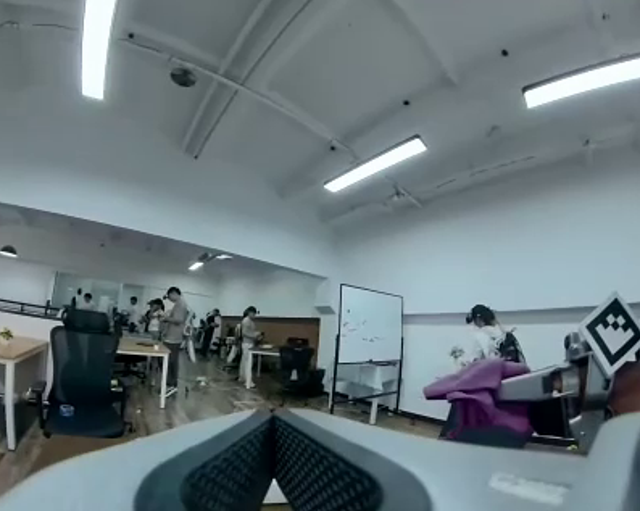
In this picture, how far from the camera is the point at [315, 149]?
316.9 centimetres or so.

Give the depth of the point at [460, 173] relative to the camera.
It's 296.9 centimetres away.

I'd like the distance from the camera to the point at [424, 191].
About 332.9 centimetres.

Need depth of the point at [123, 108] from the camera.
The point at [123, 108] sits about 221.0 centimetres away.

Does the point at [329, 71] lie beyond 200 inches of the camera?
No

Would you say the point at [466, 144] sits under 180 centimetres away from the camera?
No

